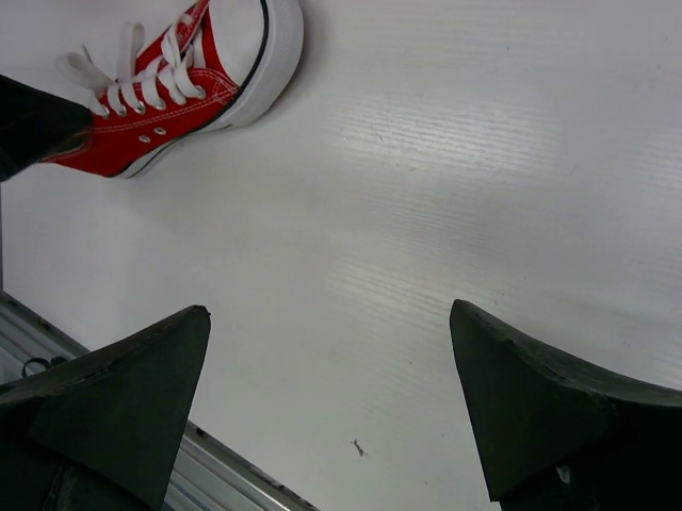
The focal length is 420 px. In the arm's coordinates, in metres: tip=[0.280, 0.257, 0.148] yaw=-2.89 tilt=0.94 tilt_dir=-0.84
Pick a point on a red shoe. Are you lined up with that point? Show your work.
Red shoe: at (214, 73)
Spot straight below the gripper: (444, 275)
Gap right in the picture ~ -0.132 m
Gap up in the picture ~ 0.129 m
Picture right, in the arm's axes = (cos(yaw), sin(yaw)) = (cos(-2.89), sin(-2.89)) = (-0.969, -0.249)
Picture up, in the arm's axes = (-sin(yaw), cos(yaw)) = (0.249, -0.969)
Move = gap right * picture right + gap up * picture up = -0.132 * (-0.969, -0.249) + 0.129 * (0.249, -0.969) = (0.160, -0.092) m
Target = tip + move = (0.280, 0.257) + (0.160, -0.092) = (0.440, 0.165) m
Distance to move = sqrt(0.160**2 + (-0.092)**2) = 0.185 m
Lined up (within 0.02 m)? 0.185 >= 0.02, so no
